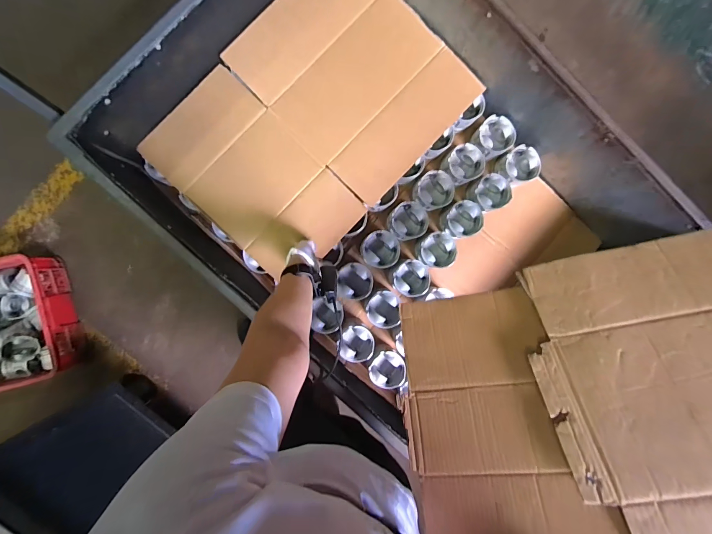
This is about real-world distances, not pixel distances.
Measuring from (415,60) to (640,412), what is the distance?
2.759 ft

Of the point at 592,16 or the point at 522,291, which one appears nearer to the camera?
the point at 522,291

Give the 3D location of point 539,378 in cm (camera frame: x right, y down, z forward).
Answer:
(27.3, 16.7, 48.7)

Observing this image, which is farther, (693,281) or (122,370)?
(122,370)

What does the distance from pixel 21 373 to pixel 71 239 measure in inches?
18.88

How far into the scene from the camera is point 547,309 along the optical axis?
527 millimetres

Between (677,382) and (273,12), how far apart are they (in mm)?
995

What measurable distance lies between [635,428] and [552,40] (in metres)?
1.435

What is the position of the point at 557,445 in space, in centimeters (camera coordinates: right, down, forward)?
(27.8, 24.5, 45.1)

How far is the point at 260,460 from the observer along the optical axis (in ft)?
0.815

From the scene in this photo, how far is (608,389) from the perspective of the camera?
18.05 inches

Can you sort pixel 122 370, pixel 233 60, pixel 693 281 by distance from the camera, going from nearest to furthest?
pixel 693 281 < pixel 233 60 < pixel 122 370

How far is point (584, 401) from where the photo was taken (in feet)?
1.506

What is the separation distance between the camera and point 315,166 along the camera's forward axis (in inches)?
33.35

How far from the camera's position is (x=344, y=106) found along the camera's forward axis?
83.9cm

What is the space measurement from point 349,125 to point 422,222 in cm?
31.8

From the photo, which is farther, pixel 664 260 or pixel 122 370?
pixel 122 370

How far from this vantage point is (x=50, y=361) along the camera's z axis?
1106 millimetres

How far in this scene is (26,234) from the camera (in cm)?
116.0

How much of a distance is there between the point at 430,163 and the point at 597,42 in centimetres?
106.4

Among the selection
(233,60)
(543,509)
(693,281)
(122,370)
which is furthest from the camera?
(122,370)

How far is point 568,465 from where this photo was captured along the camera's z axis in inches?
17.27

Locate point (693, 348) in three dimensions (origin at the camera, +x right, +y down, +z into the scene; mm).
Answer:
(468, 114, 454)
